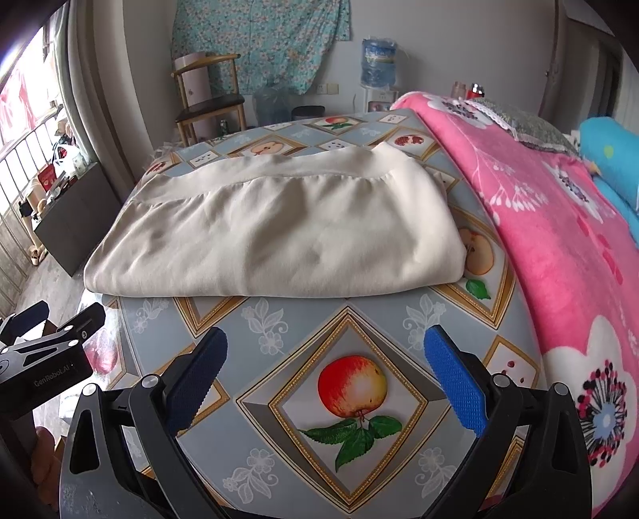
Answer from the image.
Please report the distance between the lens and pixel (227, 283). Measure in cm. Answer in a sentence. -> Pixel (227, 283) has a depth from the camera of 21.1cm.
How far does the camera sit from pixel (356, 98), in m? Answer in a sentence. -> Pixel (356, 98) has a depth from the camera of 1.571m.
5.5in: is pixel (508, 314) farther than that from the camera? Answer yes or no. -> yes
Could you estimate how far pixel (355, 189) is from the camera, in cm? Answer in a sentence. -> The distance between the lens and pixel (355, 189) is 29.5cm.
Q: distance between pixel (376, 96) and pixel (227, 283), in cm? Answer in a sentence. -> The distance separating pixel (376, 96) and pixel (227, 283) is roughly 174.0cm.
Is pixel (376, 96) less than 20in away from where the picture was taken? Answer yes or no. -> no
